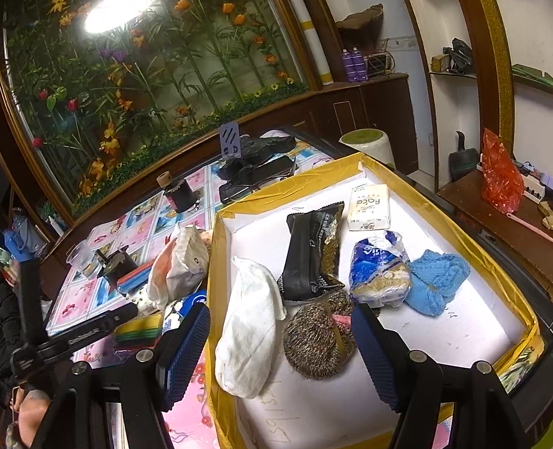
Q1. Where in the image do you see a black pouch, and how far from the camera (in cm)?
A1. (308, 256), 22.3 centimetres

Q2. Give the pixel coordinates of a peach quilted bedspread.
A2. No peach quilted bedspread in view.

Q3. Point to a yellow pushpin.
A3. Can't see any yellow pushpin.

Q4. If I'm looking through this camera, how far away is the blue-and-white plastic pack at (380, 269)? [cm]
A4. About 17.7 centimetres.

